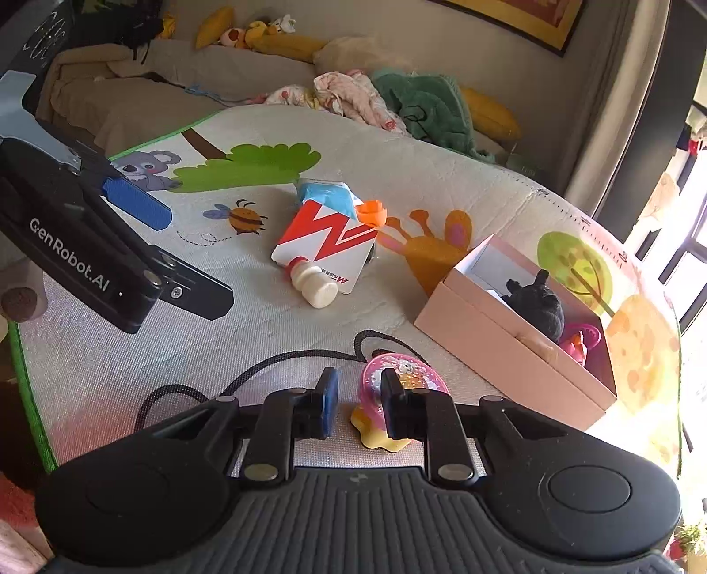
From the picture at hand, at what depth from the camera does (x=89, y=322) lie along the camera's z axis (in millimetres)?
163

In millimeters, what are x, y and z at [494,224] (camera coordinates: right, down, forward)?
(213, -115, 477)

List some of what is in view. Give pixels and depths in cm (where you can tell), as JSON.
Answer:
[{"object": "black plush toy", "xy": [539, 300], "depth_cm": 31.3}, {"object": "pink-and-orange plastic toy", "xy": [583, 340]}, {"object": "red band", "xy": [294, 262]}, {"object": "printed cartoon play mat", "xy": [199, 326], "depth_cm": 20.5}]

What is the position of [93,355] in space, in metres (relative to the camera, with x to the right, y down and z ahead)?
(-0.160, 0.035, 0.150)

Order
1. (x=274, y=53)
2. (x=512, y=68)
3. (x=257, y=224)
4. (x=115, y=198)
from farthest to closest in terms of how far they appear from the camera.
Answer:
(x=274, y=53) > (x=512, y=68) > (x=257, y=224) > (x=115, y=198)

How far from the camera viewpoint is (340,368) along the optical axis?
0.23 metres

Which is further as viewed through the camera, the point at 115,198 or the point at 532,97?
the point at 532,97

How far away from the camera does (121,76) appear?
1241 mm

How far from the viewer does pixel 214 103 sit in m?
1.20

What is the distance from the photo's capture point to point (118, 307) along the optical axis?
0.07m

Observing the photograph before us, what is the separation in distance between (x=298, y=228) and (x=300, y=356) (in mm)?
140

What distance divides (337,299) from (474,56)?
131.5cm

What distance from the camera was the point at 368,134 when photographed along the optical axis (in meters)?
0.54

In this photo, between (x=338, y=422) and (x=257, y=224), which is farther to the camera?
(x=257, y=224)

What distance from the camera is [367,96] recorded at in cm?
85.9

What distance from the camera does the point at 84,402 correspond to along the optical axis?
12.7cm

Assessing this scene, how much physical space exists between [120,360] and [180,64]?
1.92m

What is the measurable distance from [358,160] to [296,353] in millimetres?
400
